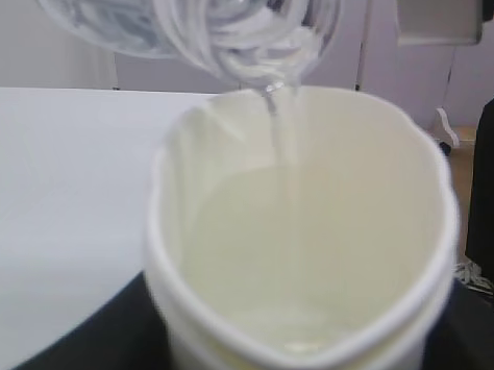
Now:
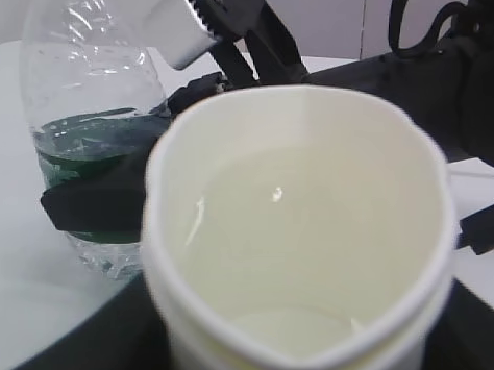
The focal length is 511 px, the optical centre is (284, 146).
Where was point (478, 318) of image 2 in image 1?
on the gripper
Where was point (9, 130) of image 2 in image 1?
out of view
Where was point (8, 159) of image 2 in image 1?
out of view
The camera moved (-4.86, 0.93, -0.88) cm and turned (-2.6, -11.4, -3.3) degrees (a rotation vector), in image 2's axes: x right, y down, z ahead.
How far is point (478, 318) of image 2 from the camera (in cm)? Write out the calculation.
Same point in image 1: it moves with the camera, so can't triangulate
Depth ≈ 7.9 cm
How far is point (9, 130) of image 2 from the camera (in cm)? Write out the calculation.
Same point in image 1: out of view, so can't triangulate
Depth ≈ 41.1 cm
